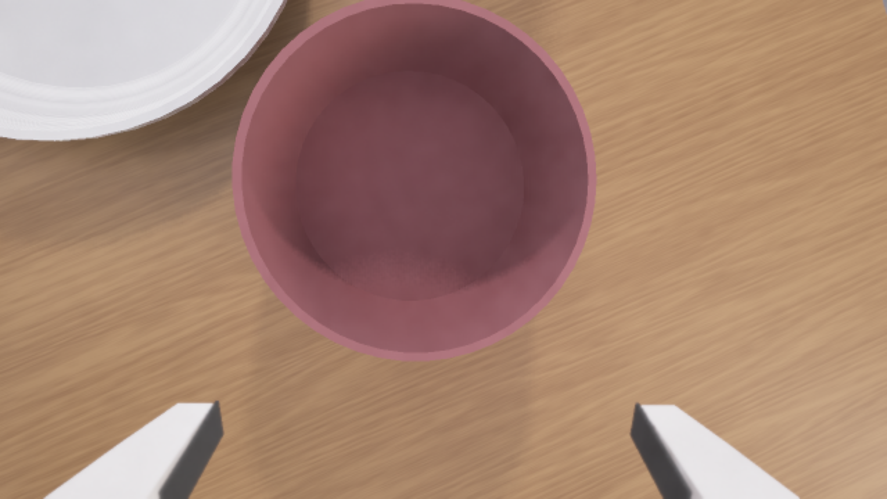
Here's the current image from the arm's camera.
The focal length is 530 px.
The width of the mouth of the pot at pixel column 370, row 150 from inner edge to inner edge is 11.8cm.
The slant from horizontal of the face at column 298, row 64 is 89 deg.
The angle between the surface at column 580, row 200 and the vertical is 1 deg.
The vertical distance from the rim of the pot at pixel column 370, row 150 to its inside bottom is 6.1cm.
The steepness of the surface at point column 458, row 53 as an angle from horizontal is 82 deg.
